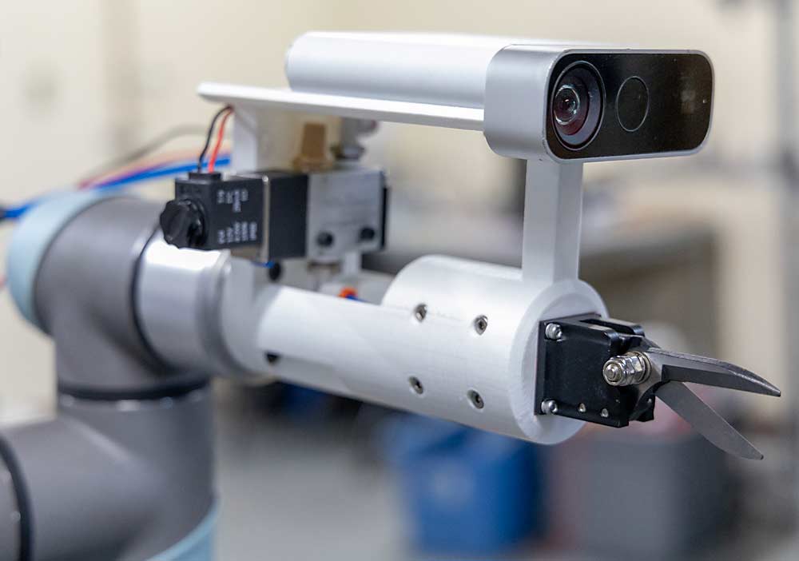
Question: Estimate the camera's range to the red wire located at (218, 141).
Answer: ~73 cm

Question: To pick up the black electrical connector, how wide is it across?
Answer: ~3 cm

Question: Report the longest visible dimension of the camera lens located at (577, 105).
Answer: ~3 cm

